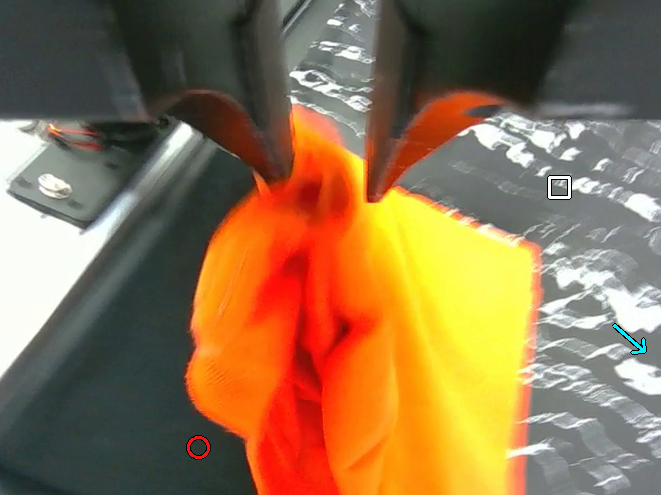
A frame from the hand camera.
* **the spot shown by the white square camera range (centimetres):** 40
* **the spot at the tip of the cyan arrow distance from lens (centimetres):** 33
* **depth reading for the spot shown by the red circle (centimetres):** 22
